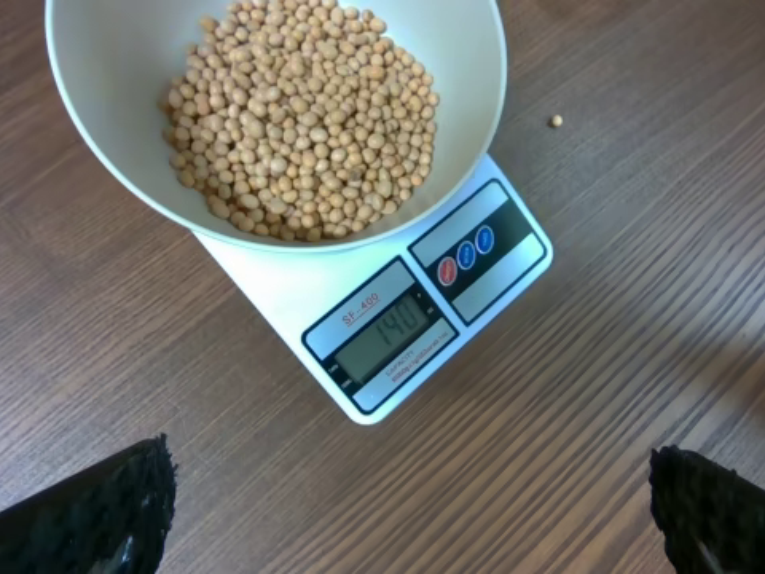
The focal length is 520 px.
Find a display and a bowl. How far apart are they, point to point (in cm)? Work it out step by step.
Display: at (400, 324), depth ≈ 27.6 cm
Bowl: at (117, 40), depth ≈ 20.6 cm
Offset in the image plane ≈ 16.2 cm
Depth offset = 27.6 - 20.6 = 7.0 cm
Total distance = sqrt(offset in the image plane^2 + depth offset^2) = sqrt(16.2^2 + 7.0^2) = 17.6 cm
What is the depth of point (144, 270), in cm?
26.6
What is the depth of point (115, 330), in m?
0.260
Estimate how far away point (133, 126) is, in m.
0.209
